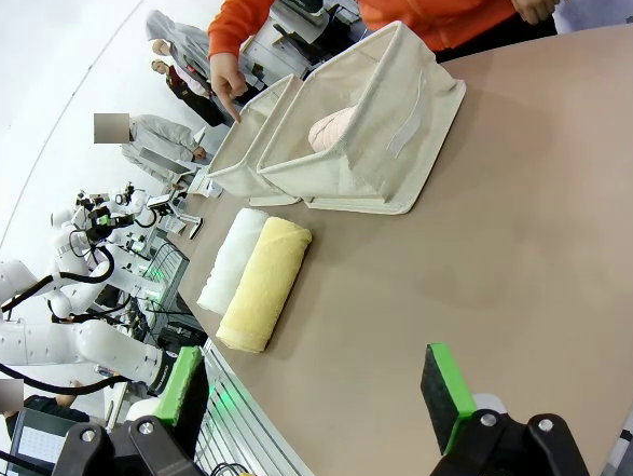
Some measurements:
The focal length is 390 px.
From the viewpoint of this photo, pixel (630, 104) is 0.273 metres away.
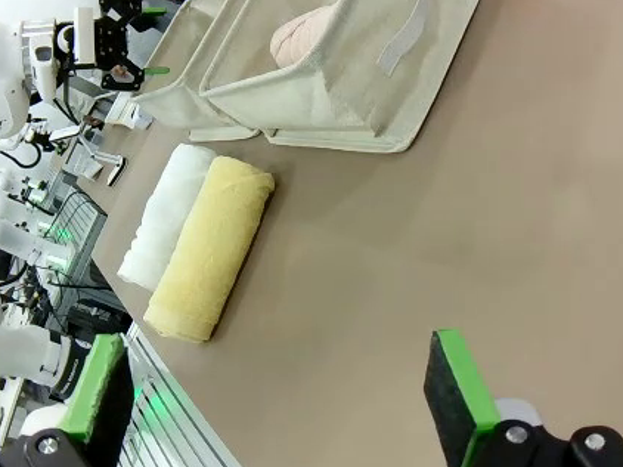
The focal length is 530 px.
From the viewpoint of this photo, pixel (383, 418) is 0.369 metres away.
